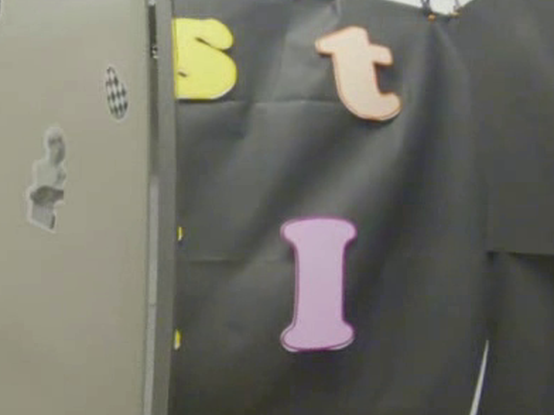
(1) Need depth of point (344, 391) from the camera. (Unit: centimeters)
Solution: I'd estimate 96.2 cm.
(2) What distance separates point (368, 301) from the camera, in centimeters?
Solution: It's roughly 99.7 cm from the lens.
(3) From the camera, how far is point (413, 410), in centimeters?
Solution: Maybe 98.1 cm.
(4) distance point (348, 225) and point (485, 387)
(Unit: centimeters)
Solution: 55.5 cm or so.
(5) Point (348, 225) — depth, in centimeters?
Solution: It's roughly 101.4 cm from the lens.
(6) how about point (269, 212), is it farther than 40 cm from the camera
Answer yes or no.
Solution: yes
